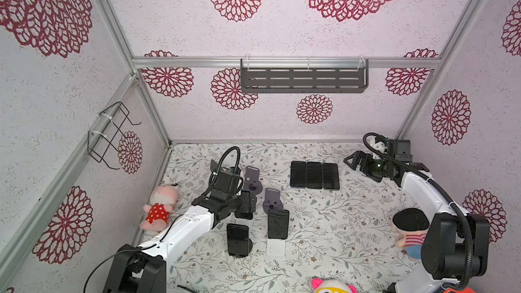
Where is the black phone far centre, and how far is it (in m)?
(299, 170), 1.130 m
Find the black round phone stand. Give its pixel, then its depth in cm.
(250, 245), 90.1 cm
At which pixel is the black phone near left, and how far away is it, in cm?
(238, 243), 97.3 cm
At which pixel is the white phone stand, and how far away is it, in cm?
(275, 248), 89.2 cm
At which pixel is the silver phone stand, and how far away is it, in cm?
(248, 222), 94.7 cm
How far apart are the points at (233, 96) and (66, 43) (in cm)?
57.3
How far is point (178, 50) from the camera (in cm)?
92.7
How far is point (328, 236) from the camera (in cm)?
92.5
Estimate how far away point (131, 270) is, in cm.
47.6
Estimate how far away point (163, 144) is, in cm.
125.9
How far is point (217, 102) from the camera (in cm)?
110.9
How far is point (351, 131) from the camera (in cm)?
126.0
